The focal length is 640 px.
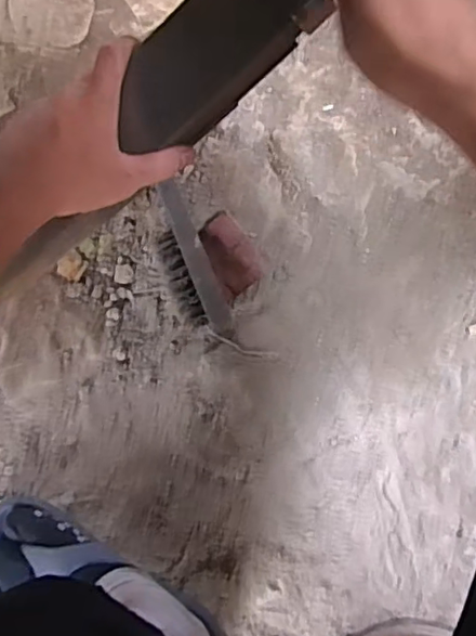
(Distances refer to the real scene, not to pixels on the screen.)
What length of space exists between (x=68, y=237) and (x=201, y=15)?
0.175 metres

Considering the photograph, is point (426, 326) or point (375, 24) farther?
point (426, 326)

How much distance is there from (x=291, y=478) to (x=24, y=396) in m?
0.283

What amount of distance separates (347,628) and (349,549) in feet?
0.245

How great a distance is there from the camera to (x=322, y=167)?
2.151 feet

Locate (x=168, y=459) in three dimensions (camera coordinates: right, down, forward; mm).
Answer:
(-69, 140, 668)

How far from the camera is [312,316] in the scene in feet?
2.196

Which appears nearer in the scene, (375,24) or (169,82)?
(375,24)

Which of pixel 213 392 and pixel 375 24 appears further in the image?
pixel 213 392

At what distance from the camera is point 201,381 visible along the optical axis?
0.660m

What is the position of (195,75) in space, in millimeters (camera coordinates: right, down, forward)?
(-28, -162, 412)

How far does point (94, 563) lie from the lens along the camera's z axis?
598mm

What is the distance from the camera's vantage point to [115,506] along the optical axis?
0.667 m

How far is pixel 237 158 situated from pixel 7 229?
0.357 metres

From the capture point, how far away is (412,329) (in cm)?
66.0

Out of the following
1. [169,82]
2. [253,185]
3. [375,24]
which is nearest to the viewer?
[375,24]

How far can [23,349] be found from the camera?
26.36 inches

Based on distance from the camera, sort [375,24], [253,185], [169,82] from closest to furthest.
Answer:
[375,24], [169,82], [253,185]

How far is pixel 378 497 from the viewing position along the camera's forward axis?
66.8 cm

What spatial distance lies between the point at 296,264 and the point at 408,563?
1.055 feet

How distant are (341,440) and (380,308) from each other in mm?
142

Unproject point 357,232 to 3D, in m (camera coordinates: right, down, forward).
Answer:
(0.127, -0.092, 0.662)

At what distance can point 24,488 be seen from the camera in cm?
67.5
